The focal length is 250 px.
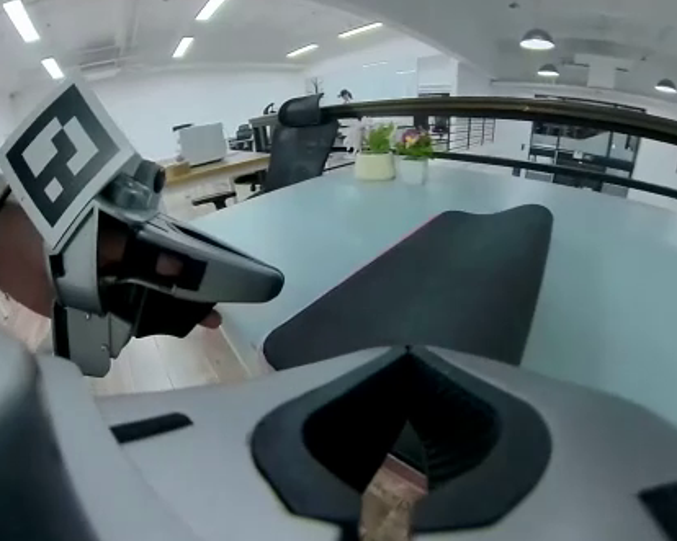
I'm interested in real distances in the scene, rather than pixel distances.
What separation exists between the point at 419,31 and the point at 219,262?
3.958 metres

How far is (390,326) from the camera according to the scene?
0.223 m

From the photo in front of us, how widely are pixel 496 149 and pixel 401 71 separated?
337.7cm

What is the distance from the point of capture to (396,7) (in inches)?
73.70

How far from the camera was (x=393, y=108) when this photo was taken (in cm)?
88.2

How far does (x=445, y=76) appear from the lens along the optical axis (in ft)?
12.686

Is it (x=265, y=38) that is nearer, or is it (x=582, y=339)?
(x=582, y=339)

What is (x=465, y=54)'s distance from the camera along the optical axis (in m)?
3.002

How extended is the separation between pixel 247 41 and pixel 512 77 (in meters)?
6.677

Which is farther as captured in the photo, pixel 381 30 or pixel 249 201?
pixel 381 30

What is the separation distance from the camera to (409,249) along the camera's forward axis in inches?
12.82

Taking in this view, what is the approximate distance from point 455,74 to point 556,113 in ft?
16.293

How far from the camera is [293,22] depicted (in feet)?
12.201

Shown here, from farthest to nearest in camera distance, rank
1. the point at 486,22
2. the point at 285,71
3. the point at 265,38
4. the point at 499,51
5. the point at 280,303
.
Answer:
the point at 285,71 > the point at 265,38 > the point at 499,51 > the point at 486,22 > the point at 280,303

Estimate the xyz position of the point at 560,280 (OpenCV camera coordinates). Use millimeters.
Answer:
(264, 23, 223)

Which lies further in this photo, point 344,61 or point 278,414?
point 344,61

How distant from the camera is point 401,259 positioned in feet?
1.020

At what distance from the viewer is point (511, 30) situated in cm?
253.8

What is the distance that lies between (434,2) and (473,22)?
4.516ft

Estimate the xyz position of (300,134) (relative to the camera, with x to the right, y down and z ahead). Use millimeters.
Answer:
(-235, -705, 1216)

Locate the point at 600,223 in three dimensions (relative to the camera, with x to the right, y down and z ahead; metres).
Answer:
(0.506, -0.075, 0.300)

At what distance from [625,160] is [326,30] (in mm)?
8220

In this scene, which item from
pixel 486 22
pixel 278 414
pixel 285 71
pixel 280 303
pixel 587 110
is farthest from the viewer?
pixel 285 71
